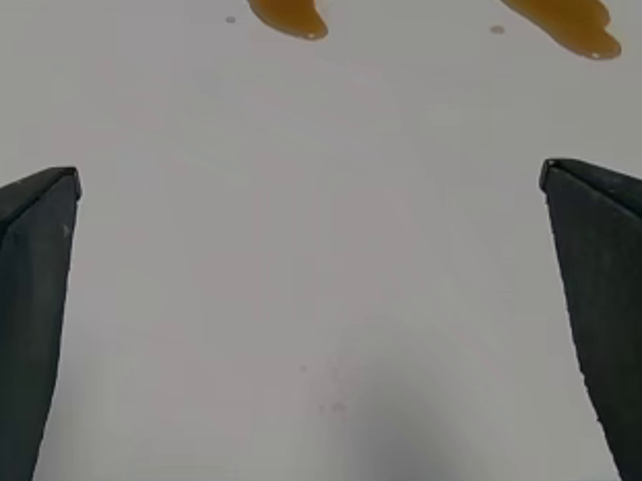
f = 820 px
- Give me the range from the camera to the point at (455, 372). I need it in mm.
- approximately 193 millimeters
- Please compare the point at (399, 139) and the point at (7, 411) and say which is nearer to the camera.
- the point at (7, 411)
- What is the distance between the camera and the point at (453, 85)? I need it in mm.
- approximately 271 millimeters
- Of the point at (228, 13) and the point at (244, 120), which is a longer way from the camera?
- the point at (228, 13)
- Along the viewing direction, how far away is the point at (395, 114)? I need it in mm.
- approximately 256 millimeters
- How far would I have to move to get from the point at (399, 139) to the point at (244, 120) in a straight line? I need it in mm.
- approximately 47 millimeters
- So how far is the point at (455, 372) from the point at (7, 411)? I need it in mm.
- approximately 121 millimeters
